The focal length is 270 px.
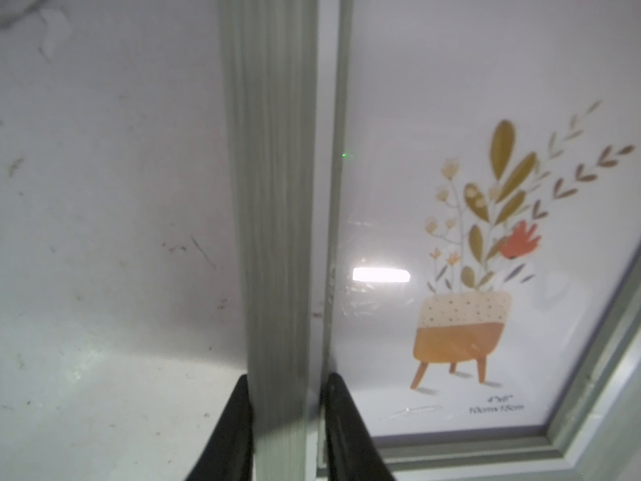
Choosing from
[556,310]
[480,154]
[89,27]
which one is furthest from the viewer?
[556,310]

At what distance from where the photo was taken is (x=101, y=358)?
0.288 feet

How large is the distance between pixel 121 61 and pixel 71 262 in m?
0.06

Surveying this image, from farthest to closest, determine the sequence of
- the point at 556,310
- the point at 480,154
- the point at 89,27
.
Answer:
the point at 556,310 → the point at 480,154 → the point at 89,27

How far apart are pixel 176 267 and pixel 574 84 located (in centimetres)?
11.9

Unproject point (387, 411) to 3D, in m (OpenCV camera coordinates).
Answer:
(0.026, 0.065, 0.113)

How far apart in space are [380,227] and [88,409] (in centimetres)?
12.4

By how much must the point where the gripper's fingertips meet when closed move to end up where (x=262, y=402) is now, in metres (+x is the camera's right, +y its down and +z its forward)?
(-0.008, -0.005, -0.018)

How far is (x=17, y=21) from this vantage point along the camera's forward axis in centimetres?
5.4

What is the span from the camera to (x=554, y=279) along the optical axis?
99mm

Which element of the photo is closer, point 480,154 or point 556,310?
point 480,154

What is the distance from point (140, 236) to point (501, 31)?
106 millimetres

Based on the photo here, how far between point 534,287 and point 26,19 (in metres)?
0.16

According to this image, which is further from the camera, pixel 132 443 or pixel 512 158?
pixel 132 443

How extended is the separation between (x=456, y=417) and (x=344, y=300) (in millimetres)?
74

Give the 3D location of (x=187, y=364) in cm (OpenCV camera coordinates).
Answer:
(-4.9, 4.3, 9.5)

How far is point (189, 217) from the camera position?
0.07m

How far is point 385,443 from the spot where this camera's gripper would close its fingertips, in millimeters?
55

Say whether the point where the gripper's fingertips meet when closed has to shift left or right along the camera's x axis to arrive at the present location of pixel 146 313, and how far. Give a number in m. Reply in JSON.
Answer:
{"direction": "left", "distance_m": 0.049}

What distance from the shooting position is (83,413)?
0.312 ft

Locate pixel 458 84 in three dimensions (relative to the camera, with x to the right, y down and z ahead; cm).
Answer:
(3.4, -3.7, 7.1)

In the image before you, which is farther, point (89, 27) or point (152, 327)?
point (152, 327)

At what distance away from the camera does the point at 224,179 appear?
7.3 centimetres

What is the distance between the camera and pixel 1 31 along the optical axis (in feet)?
0.18

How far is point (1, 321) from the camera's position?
0.252ft

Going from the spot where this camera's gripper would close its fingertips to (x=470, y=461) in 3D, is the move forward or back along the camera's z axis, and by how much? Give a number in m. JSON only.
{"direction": "forward", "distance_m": 0.027}

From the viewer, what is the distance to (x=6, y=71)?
57mm
